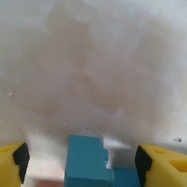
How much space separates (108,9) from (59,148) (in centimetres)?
8.5

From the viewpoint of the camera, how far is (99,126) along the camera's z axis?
0.095 meters

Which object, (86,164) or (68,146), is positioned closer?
(86,164)

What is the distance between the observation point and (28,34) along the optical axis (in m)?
0.074

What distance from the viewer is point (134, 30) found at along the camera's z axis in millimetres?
79

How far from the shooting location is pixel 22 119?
0.089 metres

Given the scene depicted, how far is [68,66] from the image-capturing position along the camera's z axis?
0.268 feet

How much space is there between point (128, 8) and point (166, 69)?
0.038m

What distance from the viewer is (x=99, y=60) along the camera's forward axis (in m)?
0.082

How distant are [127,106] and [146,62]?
0.027 metres

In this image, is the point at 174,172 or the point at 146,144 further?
the point at 146,144

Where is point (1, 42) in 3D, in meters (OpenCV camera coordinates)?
(-0.047, -0.026, 0.074)

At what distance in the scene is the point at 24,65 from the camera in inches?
3.11

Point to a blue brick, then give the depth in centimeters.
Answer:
(85, 163), 7.4 centimeters

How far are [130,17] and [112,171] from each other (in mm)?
78

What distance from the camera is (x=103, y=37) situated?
3.11 inches

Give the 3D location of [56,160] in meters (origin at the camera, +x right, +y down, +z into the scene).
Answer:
(-0.025, 0.045, 0.100)
